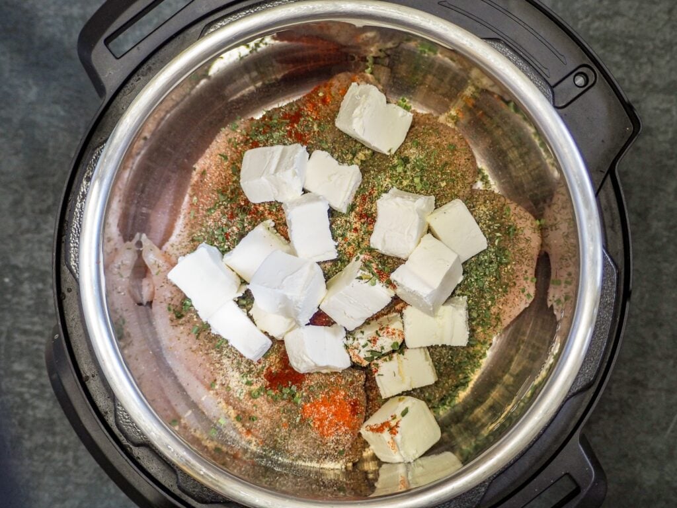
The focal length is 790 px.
the metal pot interior near 276,85 depth from viewpoint ... 0.382 m.
the metal pot interior near 276,85 width, estimated ... 0.216 m.
